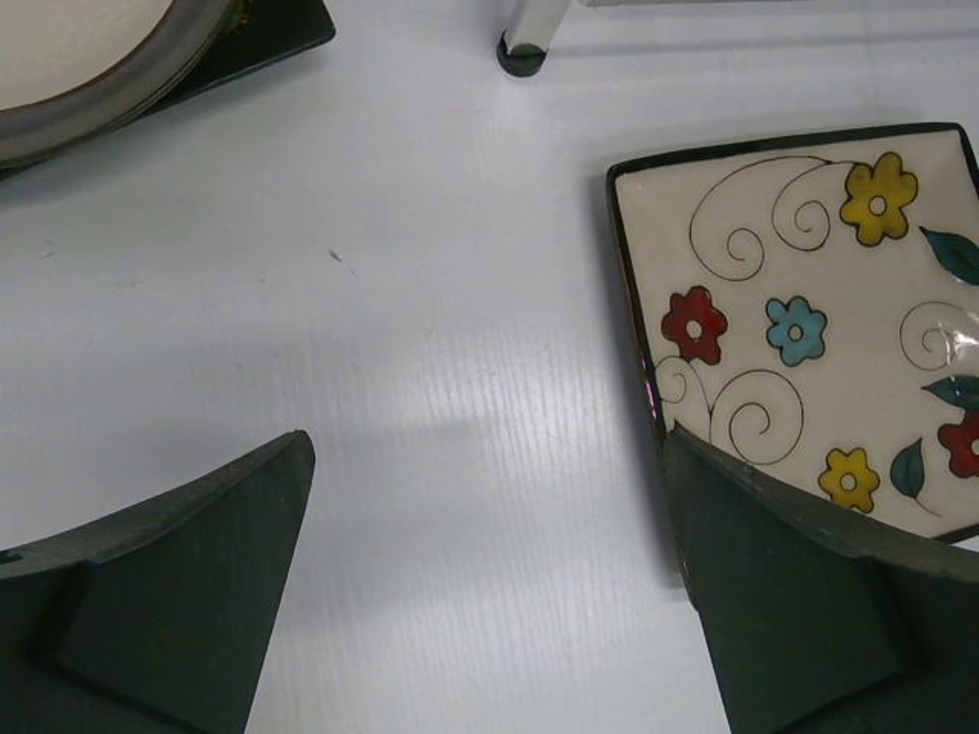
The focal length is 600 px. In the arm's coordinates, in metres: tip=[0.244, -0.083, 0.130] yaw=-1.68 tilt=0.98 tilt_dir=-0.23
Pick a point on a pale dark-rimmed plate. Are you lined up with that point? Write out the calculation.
Pale dark-rimmed plate: pixel (35, 130)
Spot straight below the gripper: (440, 437)
Error right in the image ≈ -0.148 m
Error up in the image ≈ 0.109 m
Image right, in the arm's axes = (cos(yaw), sin(yaw)) = (cos(-1.68), sin(-1.68)) = (-0.109, -0.994)
Image up, in the arm's axes = (-sin(yaw), cos(yaw)) = (0.994, -0.109)
Move = error right × image right + error up × image up = -0.148 × (-0.109, -0.994) + 0.109 × (0.994, -0.109) = (0.124, 0.135) m
New position = tip + move = (0.244, -0.083) + (0.124, 0.135) = (0.368, 0.052) m
Distance to move = √(0.124² + 0.135²) = 0.183 m
Lined up (within 0.02 m)? 0.183 ≥ 0.02, so no
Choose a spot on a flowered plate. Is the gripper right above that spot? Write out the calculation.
Flowered plate: pixel (803, 268)
Spot straight below the gripper: (440, 437)
Error right in the image ≈ 0.182 m
Error up in the image ≈ 0.084 m
Image right, in the arm's axes = (cos(yaw), sin(yaw)) = (cos(-1.68), sin(-1.68)) = (-0.109, -0.994)
Image up, in the arm's axes = (-sin(yaw), cos(yaw)) = (0.994, -0.109)
Move = error right × image right + error up × image up = 0.182 × (-0.109, -0.994) + 0.084 × (0.994, -0.109) = (0.064, -0.190) m
New position = tip + move = (0.244, -0.083) + (0.064, -0.190) = (0.308, -0.273) m
Distance to move = √(0.064² + (-0.190)²) = 0.200 m
Lined up (within 0.02 m)? 0.200 ≥ 0.02, so no
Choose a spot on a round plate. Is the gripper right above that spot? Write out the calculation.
Round plate: pixel (158, 38)
Spot straight below the gripper: (440, 437)
Error right in the image ≈ -0.109 m
Error up in the image ≈ 0.146 m
Image right, in the arm's axes = (cos(yaw), sin(yaw)) = (cos(-1.68), sin(-1.68)) = (-0.109, -0.994)
Image up, in the arm's axes = (-sin(yaw), cos(yaw)) = (0.994, -0.109)
Move = error right × image right + error up × image up = -0.109 × (-0.109, -0.994) + 0.146 × (0.994, -0.109) = (0.157, 0.092) m
New position = tip + move = (0.244, -0.083) + (0.157, 0.092) = (0.401, 0.009) m
Distance to move = √(0.157² + 0.092²) = 0.182 m
Lined up (within 0.02 m)? 0.182 ≥ 0.02, so no
